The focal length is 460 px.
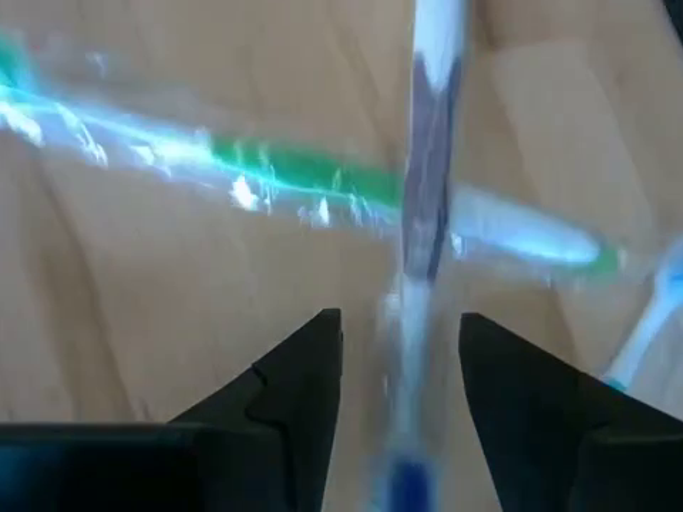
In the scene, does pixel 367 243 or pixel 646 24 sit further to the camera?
pixel 646 24

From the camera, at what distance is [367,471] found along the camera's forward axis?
0.355ft

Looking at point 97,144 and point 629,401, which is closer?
point 629,401

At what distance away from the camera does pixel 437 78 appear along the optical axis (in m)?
0.14

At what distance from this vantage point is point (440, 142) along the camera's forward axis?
0.13 metres

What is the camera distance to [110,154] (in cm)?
10.7

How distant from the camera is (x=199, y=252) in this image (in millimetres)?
108

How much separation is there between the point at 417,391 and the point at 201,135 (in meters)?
0.08

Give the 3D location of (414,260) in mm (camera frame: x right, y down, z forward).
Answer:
(20, 1, 123)

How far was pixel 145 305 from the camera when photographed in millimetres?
103

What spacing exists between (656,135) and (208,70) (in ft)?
0.50

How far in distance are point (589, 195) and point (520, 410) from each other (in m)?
0.10

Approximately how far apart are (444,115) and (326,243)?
55mm

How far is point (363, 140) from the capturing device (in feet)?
0.41

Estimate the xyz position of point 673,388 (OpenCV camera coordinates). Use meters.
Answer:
(0.105, 0.042, 0.139)

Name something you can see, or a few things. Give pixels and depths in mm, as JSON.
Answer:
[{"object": "green-handled toothbrush", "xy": [288, 179], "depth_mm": 118}, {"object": "blue toothbrush", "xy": [668, 292], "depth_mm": 146}]

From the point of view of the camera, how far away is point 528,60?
15.0 centimetres
